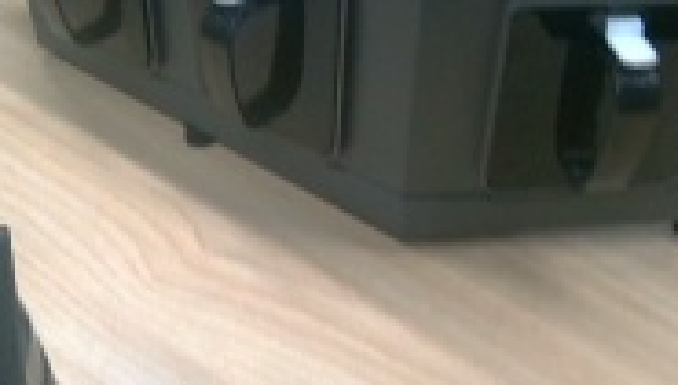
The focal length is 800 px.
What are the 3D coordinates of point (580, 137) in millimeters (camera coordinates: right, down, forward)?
(89, -20, 299)

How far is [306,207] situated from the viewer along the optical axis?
0.36 metres

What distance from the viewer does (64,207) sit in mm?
361

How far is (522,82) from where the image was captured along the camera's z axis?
29.6cm

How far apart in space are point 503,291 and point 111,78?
246 millimetres

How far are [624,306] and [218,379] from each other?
160 mm

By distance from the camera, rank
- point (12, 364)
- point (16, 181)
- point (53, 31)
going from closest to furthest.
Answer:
point (12, 364), point (16, 181), point (53, 31)

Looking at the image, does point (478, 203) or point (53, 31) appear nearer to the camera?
point (478, 203)

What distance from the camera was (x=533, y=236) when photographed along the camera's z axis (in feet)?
1.14

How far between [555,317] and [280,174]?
0.14m

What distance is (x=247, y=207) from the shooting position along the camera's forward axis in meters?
0.36

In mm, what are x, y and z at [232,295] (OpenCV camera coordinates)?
(-43, 41, 319)

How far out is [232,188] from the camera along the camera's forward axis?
373 millimetres

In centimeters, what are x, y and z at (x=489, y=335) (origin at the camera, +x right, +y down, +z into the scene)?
(5.7, 5.4, 30.4)

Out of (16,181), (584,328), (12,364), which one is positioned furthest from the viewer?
(16,181)

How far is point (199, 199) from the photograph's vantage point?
1.202 feet

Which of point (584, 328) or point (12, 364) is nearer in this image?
point (12, 364)

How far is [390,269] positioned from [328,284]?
2.7 cm

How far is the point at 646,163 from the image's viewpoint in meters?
0.33

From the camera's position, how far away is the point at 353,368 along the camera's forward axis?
0.951 ft

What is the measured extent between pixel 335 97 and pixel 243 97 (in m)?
0.04

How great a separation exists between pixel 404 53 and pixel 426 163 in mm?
49
